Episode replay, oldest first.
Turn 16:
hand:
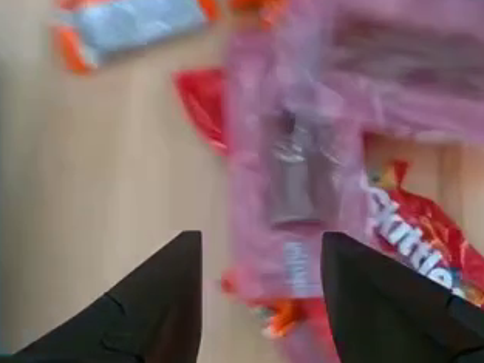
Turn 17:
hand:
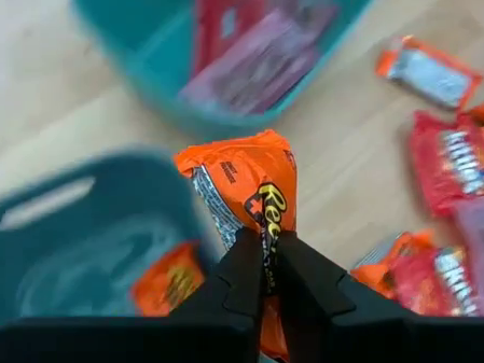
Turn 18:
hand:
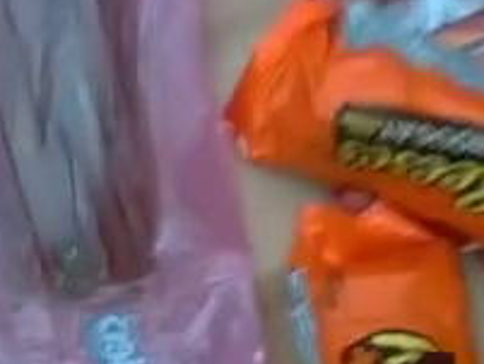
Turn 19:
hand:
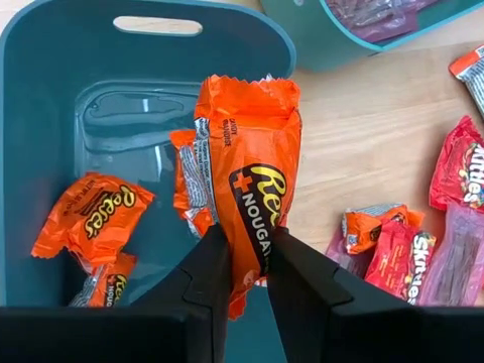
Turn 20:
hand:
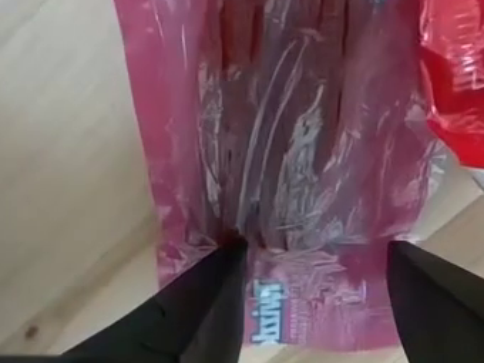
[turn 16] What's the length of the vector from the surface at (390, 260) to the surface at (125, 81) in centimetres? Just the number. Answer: 18.0
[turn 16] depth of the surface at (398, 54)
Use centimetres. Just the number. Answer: 19.5
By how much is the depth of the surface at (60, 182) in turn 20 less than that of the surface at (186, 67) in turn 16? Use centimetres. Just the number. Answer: 14.1
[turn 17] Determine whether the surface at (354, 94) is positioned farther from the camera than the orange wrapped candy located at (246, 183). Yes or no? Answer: yes
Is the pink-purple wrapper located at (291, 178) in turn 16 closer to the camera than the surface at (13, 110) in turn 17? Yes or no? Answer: yes
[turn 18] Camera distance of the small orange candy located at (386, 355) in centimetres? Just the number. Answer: 13.2
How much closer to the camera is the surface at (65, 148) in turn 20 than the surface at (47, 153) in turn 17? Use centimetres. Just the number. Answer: 15.4
